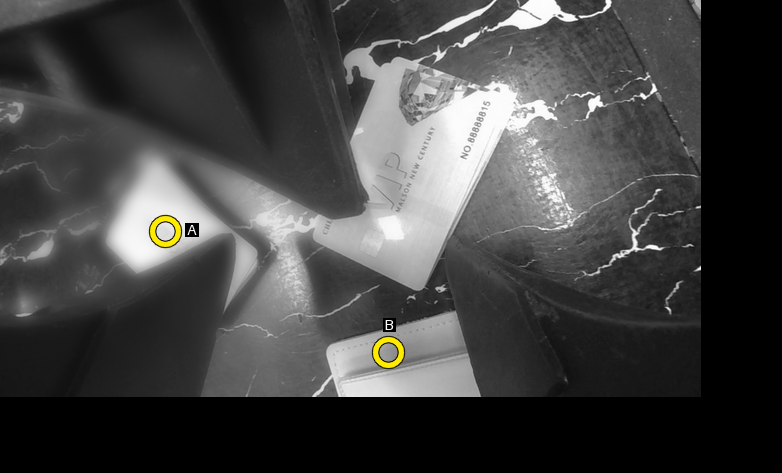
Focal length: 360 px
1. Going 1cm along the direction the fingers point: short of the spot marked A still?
Yep
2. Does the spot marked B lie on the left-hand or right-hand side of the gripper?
right
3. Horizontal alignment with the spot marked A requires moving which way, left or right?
left
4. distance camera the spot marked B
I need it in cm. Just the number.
15.5
